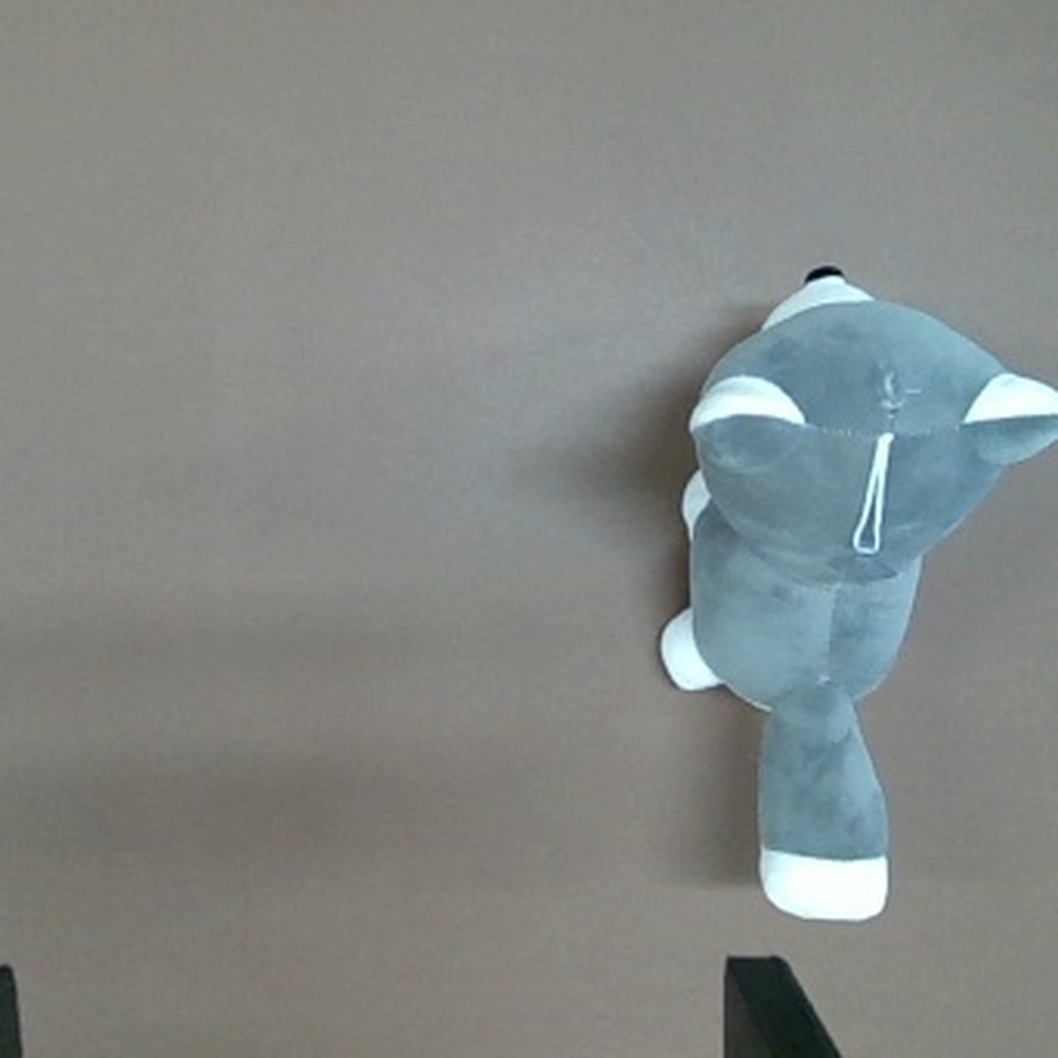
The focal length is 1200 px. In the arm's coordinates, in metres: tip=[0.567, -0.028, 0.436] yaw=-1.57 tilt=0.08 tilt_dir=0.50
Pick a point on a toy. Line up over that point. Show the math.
Toy: pixel (855, 425)
Spot straight below the gripper: (458, 625)
Gap right in the image ~ 0.151 m
Gap up in the image ~ 0.091 m
Image right, in the arm's axes = (cos(yaw), sin(yaw)) = (cos(-1.57), sin(-1.57)) = (0.001, -1.000)
Image up, in the arm's axes = (-sin(yaw), cos(yaw)) = (1.000, 0.001)
Move = gap right * image right + gap up * image up = 0.151 * (0.001, -1.000) + 0.091 * (1.000, 0.001) = (0.091, -0.151) m
New position = tip + move = (0.567, -0.028) + (0.091, -0.151) = (0.658, -0.179) m
Length of the move = sqrt(0.091**2 + (-0.151)**2) = 0.176 m
Already lined up (within 0.02 m)? 0.176 >= 0.02, so no
